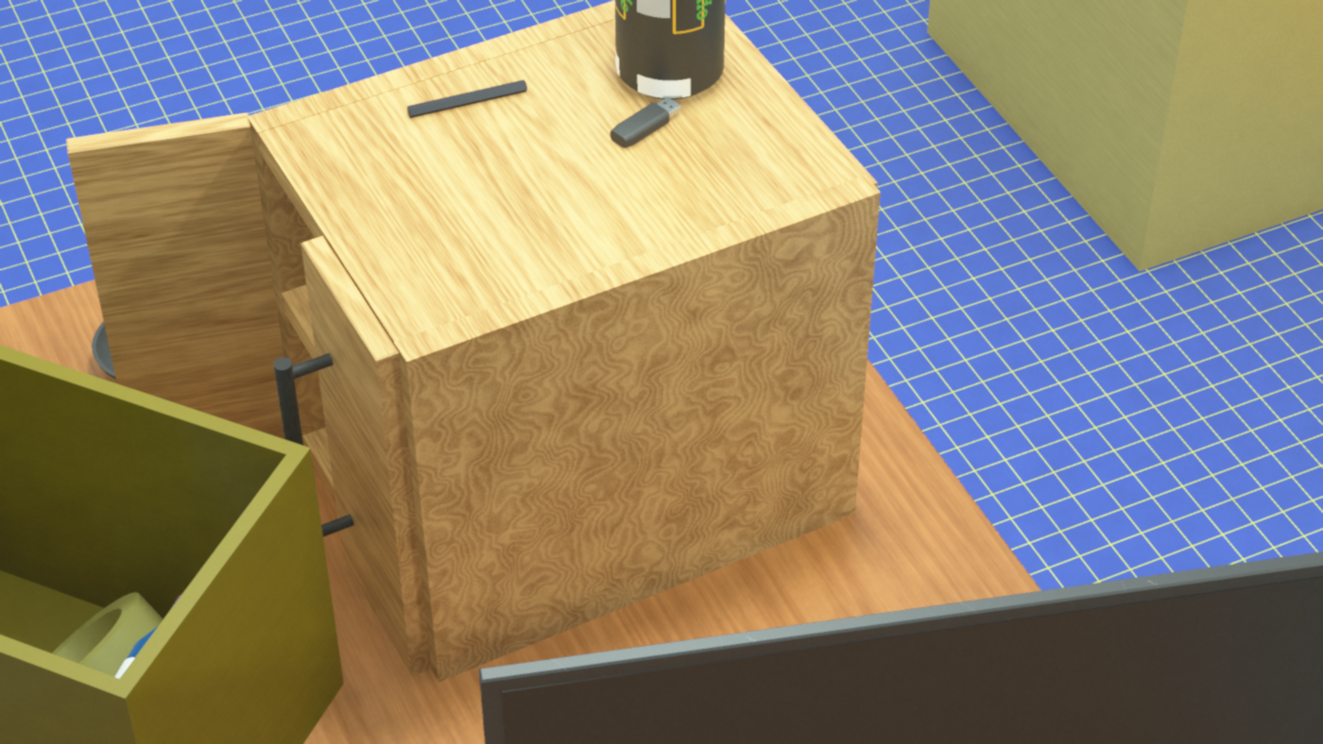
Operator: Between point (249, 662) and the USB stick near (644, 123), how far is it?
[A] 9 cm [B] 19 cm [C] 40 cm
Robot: [C]
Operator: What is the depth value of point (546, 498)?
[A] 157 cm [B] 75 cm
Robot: [A]
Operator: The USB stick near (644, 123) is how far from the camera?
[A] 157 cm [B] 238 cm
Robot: [A]
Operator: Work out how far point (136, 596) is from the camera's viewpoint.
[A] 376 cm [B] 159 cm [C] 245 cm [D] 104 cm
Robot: [B]
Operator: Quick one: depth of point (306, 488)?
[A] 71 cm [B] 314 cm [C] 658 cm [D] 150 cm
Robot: [D]
